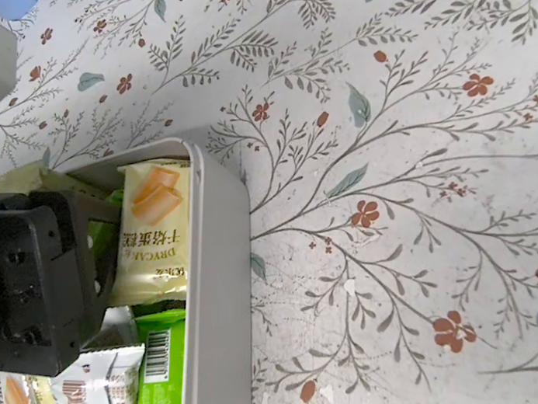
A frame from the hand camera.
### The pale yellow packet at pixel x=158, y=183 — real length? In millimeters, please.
75 millimeters

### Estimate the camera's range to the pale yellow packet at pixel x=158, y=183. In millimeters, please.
295 millimeters

